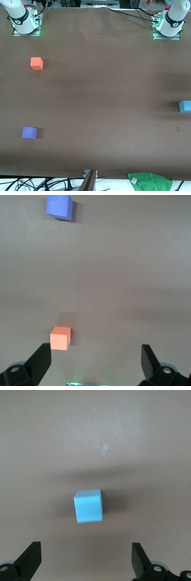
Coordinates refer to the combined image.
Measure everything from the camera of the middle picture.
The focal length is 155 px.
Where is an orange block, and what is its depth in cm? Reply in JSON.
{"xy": [60, 338], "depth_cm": 55.4}
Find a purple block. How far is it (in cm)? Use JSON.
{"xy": [60, 206], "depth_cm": 44.3}
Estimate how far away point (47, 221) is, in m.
0.506
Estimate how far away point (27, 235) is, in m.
0.515
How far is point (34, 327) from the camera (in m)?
0.606
